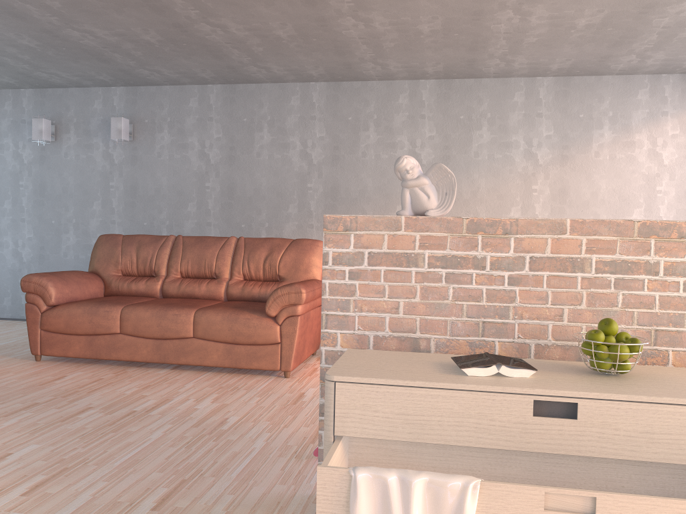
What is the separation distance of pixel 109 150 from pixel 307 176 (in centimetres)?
212

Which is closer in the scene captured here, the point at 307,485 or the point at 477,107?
the point at 307,485

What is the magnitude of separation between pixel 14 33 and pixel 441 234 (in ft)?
13.6

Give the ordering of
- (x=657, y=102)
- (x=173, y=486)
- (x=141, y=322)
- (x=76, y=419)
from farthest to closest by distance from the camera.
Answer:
(x=657, y=102), (x=141, y=322), (x=76, y=419), (x=173, y=486)

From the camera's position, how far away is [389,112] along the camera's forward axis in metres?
5.62

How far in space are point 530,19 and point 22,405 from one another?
3942 mm

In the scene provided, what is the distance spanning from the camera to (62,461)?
252cm

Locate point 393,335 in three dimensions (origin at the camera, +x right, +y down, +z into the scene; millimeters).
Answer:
(170, 265, 2002)

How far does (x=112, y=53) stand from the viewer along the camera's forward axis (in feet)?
16.3

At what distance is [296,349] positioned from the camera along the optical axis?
160 inches

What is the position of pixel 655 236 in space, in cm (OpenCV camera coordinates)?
(97, -6, 185)

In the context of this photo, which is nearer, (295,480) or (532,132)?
(295,480)

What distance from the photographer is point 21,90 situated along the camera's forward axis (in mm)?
6299

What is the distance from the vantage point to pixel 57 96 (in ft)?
20.4

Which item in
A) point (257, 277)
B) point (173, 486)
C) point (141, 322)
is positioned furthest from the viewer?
point (257, 277)

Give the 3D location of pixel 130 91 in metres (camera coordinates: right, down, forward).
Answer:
(-2.17, -1.70, 6.08)

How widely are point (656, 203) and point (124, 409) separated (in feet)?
15.1

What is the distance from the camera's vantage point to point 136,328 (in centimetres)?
423

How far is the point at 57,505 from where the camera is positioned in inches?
83.3

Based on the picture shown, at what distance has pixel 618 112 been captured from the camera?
207 inches

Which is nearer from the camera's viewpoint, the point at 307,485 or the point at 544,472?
the point at 544,472

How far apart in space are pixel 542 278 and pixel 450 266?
0.97 ft

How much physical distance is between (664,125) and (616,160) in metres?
0.49
